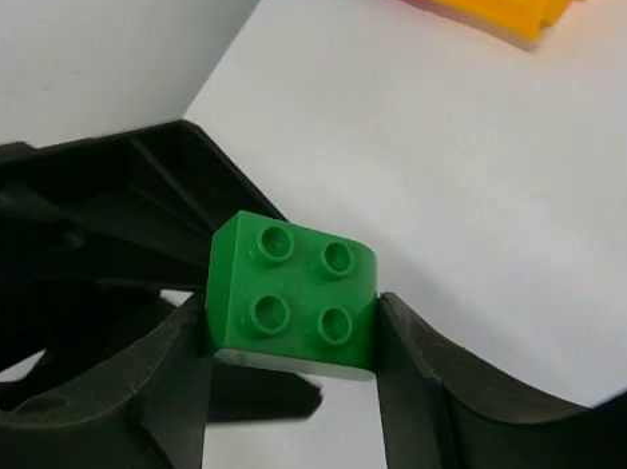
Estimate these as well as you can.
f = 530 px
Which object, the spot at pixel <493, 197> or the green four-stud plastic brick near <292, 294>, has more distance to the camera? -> The spot at pixel <493, 197>
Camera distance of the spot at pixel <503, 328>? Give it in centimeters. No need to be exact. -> About 36 cm
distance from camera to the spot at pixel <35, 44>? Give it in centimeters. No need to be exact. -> About 60 cm
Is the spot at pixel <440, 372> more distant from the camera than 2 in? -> Yep
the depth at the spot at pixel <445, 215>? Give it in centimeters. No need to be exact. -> About 41 cm
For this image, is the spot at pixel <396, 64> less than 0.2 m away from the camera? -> Nope
